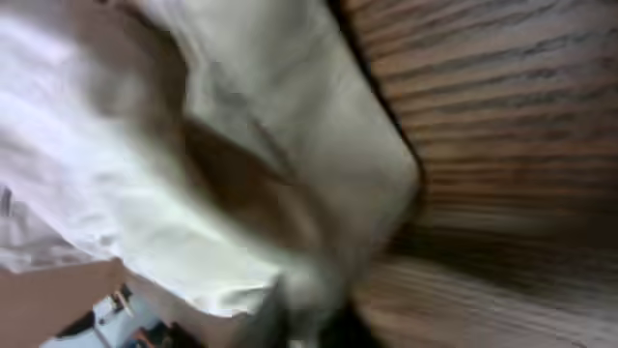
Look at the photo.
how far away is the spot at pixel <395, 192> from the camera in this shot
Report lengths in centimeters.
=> 8.0 cm
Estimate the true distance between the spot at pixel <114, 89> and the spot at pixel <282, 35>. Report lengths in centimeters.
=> 6.0 cm
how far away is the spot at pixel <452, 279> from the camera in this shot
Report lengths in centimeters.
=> 8.5 cm
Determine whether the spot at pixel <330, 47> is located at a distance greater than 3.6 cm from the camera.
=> yes
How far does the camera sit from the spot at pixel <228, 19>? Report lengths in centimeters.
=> 7.5 cm
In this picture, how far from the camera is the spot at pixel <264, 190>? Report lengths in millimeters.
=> 95 mm
